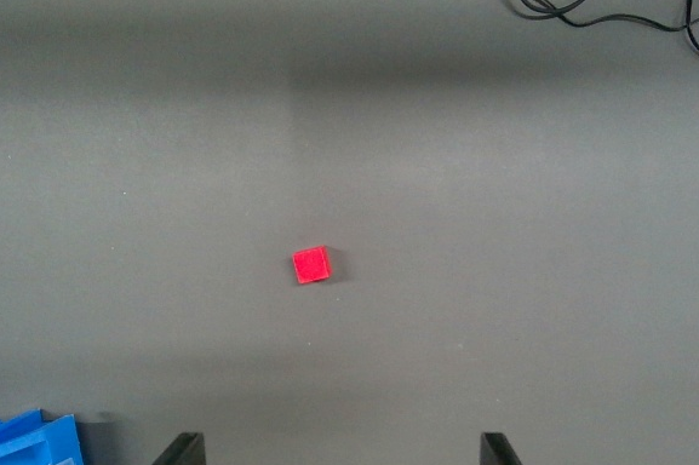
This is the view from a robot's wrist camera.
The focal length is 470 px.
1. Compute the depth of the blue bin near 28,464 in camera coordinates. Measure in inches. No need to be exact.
23 in.
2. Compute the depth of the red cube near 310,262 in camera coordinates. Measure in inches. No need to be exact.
23 in.
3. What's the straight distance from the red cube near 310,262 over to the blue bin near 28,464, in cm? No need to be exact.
45 cm.
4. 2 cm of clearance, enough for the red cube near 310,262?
No.
